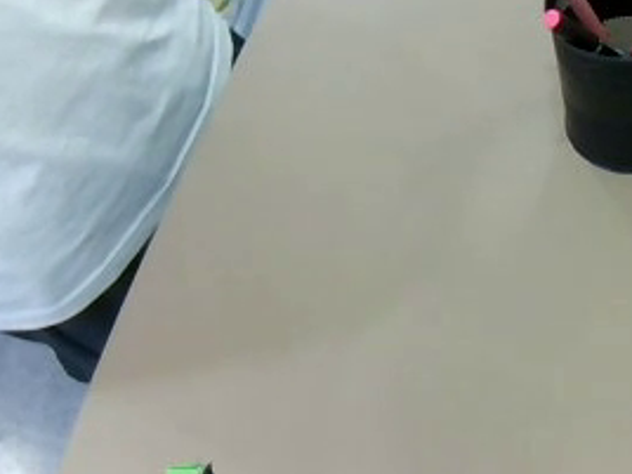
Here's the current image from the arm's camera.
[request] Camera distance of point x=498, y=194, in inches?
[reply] 19.1 inches
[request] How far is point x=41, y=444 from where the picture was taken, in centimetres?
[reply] 168.5 centimetres
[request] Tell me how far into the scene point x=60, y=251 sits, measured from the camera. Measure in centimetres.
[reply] 67.2 centimetres
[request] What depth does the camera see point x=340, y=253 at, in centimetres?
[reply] 50.2 centimetres
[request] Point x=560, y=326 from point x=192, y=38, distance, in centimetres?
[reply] 41.3 centimetres
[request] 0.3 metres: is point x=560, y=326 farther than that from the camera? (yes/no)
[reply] yes
